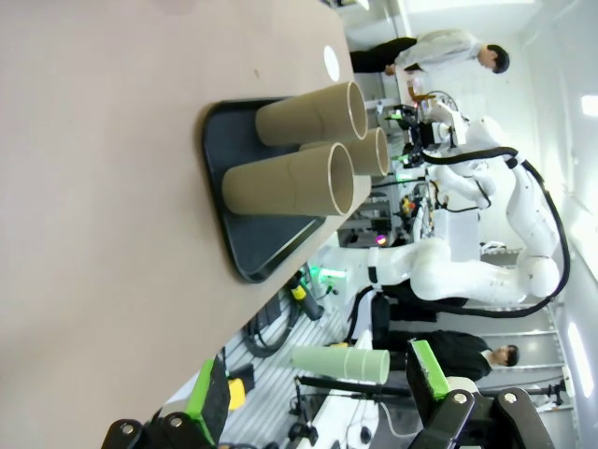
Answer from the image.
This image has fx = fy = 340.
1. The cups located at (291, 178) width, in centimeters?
Roughly 7.1 centimeters.
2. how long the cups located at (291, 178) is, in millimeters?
170 millimeters end to end.
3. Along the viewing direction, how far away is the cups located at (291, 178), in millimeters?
Roughly 381 millimeters.
